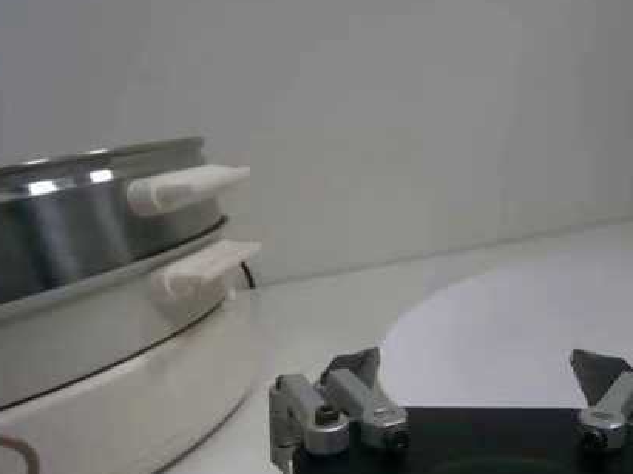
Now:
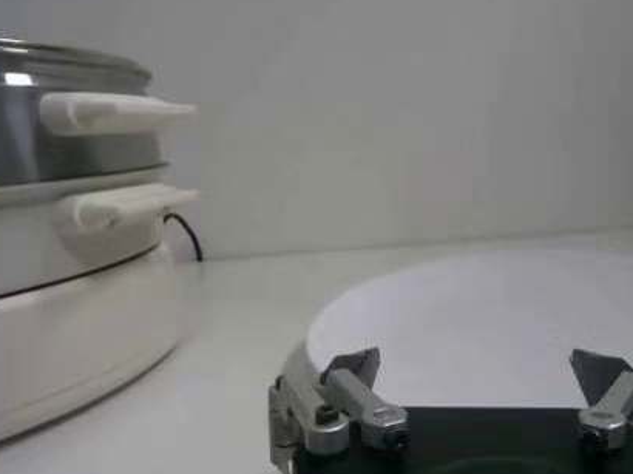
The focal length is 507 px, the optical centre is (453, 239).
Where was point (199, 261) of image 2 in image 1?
[252, 288]
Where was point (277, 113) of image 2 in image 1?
[309, 141]
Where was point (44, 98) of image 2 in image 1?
[128, 188]
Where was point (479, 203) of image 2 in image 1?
[510, 206]
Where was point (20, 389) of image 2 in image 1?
[139, 443]
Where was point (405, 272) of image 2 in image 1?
[453, 291]
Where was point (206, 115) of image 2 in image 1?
[243, 150]
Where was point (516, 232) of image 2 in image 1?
[549, 230]
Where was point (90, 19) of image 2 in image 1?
[127, 73]
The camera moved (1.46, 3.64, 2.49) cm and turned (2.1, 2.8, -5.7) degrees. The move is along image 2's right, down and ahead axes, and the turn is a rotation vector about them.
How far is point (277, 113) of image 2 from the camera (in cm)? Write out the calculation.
Match in image 1: (309, 141)
Lens distortion: small
With the camera's turn undone = (309, 141) rotated by (-2.1, -2.8, 5.7) degrees = (293, 144)
Disparity in y = 144 − 113 = 31 px
Pixels from centre = 144 − 239 = -95 px
Depth = (focal length × move down − pixels from centre × move ahead) / disparity = (507 × 3.64 − (-95) × 2.49) / 31 = (1845.48 − (-236.55)) / 31 = 2082.03 / 31 = 67.2 cm
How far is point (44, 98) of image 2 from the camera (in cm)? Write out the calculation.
Match in image 1: (128, 188)
Lens distortion: small
With the camera's turn undone = (128, 188) rotated by (-2.1, -2.8, 5.7) degrees = (99, 171)
Disparity in y = 171 − 98 = 73 px
Pixels from centre = 171 − 239 = -68 px
Depth = (focal length × move down − pixels from centre × move ahead) / disparity = (507 × 3.64 − (-68) × 2.49) / 73 = (1845.48 − (-169.32)) / 73 = 2014.8 / 73 = 27.6 cm
